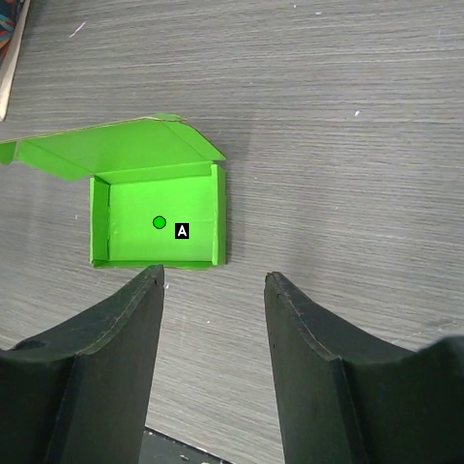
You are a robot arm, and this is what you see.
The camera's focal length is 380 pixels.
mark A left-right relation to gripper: Left.
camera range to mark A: 34.4 cm.
